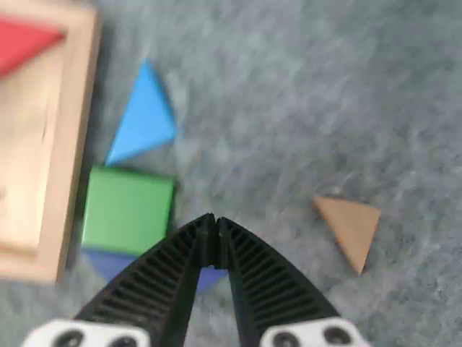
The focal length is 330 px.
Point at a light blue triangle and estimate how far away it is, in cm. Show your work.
Location: (145, 119)
Opposite edges: (125, 111), (175, 130)
Apparent size = √((175 − 125)² + (130 − 111)²) = 53 px
Real size ≈ 2.3 cm
Distance from the camera = focal length × real size ÷ apparent size = 330 × 2.3 ÷ 53 = 14.3 cm
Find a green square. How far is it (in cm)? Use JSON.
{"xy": [126, 210], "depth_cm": 14.6}
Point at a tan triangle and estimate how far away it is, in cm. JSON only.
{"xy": [350, 226], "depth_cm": 15.9}
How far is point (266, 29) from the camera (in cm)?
14.6
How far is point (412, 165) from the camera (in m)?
0.163
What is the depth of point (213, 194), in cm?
15.6
